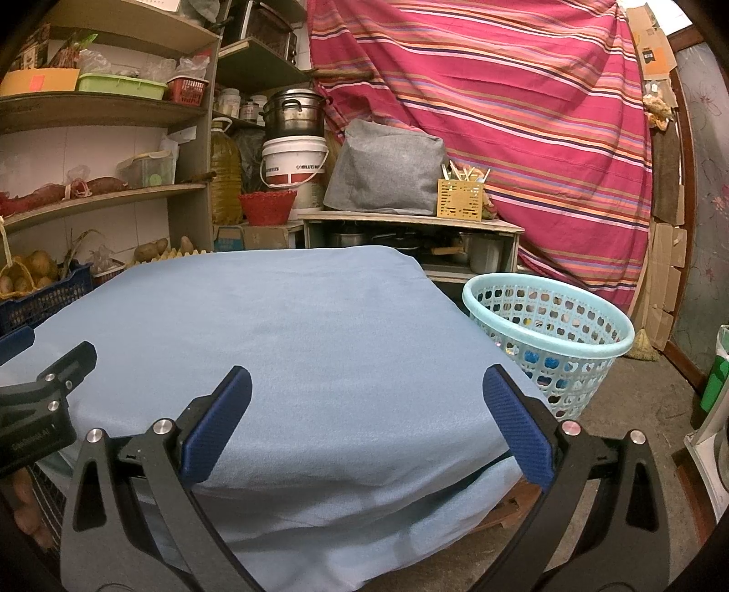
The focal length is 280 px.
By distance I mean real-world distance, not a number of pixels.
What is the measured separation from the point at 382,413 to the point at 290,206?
0.954 metres

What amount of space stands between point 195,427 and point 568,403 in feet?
1.113

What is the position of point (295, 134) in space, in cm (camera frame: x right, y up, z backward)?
(-29.0, 65.7, -103.0)

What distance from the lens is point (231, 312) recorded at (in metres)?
0.331

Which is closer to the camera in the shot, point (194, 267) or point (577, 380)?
point (577, 380)

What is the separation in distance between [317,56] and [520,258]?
1471mm

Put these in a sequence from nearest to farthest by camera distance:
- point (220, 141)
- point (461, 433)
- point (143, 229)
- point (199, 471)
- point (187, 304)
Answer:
1. point (199, 471)
2. point (461, 433)
3. point (187, 304)
4. point (143, 229)
5. point (220, 141)

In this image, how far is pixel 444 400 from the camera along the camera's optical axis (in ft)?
0.613

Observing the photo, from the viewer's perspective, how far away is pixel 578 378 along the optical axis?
8.60 inches

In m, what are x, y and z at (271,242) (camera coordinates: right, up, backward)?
(-0.307, 0.157, -0.890)

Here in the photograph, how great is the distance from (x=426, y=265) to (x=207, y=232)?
2.730 ft

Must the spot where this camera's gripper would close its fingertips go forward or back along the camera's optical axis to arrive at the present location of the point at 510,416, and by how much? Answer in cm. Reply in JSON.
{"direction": "back", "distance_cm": 4.9}

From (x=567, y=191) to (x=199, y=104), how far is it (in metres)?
1.568

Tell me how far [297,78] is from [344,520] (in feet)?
5.286

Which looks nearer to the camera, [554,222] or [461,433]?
[461,433]

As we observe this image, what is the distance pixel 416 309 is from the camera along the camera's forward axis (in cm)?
33.3

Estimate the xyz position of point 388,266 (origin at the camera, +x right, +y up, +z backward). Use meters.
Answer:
(0.045, 0.043, -0.514)

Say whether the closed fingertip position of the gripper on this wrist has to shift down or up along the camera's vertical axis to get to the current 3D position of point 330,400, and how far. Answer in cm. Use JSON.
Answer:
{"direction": "down", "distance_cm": 4.2}

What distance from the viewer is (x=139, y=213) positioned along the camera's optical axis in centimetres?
80.0

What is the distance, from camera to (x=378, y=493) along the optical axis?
157mm

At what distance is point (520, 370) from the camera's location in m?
0.210

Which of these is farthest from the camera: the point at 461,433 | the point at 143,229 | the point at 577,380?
the point at 143,229

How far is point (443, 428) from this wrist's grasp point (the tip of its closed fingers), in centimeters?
8.2

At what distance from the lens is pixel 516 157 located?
39.34 inches

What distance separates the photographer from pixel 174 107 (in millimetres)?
627

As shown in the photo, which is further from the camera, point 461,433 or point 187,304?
point 187,304

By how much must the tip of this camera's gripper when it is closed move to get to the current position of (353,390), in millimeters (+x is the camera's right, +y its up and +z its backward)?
(-9, -38, -71)
